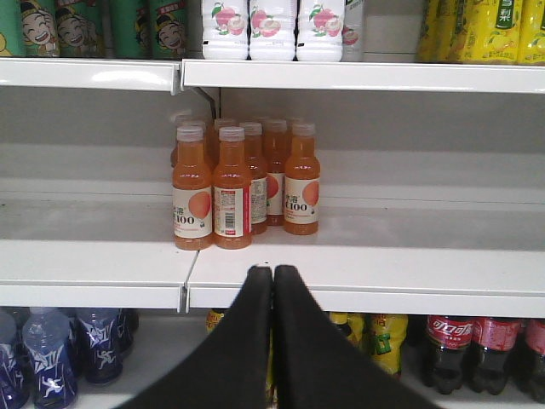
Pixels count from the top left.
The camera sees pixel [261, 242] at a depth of 72.2 cm.
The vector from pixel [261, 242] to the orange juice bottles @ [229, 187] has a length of 12.2 cm.
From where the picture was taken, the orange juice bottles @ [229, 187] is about 66.0 cm away.
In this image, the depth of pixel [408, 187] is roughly 89.7 cm.
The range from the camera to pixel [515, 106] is 84.3 cm.
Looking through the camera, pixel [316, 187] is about 73.6 cm away.
